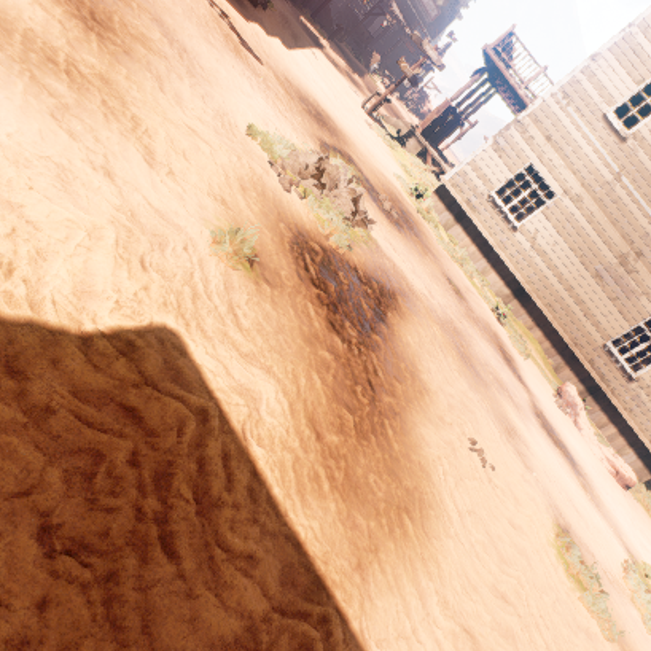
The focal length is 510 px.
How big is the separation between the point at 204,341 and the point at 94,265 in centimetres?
85

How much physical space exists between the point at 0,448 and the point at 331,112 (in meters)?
13.0

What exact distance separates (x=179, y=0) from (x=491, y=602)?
976 cm

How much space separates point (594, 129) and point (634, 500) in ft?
34.8

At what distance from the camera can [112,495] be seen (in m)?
2.42

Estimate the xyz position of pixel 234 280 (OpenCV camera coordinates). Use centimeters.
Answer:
(-77, -39, 442)

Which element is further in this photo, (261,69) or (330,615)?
(261,69)

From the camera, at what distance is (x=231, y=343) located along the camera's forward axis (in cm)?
384

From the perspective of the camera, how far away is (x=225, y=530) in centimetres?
277

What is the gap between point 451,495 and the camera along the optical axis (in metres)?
5.14

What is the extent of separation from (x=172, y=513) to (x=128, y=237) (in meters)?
1.98

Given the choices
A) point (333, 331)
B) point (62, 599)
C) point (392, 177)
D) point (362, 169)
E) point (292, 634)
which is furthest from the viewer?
point (392, 177)

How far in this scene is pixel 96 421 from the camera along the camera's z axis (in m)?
2.60

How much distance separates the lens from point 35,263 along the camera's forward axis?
2.91 meters

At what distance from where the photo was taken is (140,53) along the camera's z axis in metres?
5.95

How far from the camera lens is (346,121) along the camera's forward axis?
14.4 metres

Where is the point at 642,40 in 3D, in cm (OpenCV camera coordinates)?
(887, -798, 1364)

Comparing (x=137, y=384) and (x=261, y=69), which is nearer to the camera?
(x=137, y=384)

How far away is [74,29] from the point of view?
5.02 metres

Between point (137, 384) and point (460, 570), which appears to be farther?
point (460, 570)

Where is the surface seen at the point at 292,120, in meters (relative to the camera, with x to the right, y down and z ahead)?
(-0.62, -3.94, 9.68)

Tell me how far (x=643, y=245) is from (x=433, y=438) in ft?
42.4

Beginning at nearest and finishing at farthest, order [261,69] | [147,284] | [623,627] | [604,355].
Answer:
1. [147,284]
2. [623,627]
3. [261,69]
4. [604,355]
